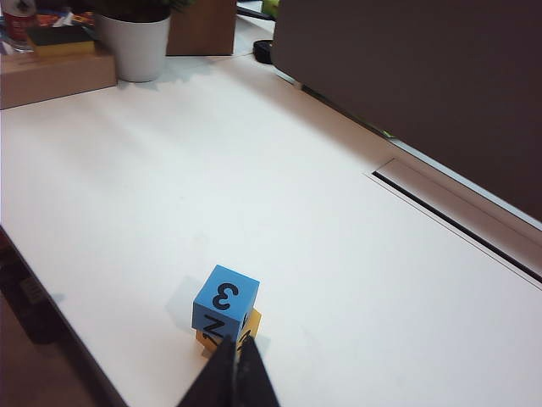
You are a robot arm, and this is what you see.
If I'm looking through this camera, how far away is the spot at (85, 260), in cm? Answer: 49.4cm.
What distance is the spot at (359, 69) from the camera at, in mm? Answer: 811mm.
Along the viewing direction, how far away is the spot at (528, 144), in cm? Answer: 64.7cm.
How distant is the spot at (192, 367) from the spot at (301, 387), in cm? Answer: 12.2cm.
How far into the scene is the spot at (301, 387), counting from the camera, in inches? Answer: 16.8in.
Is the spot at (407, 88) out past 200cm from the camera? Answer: No.
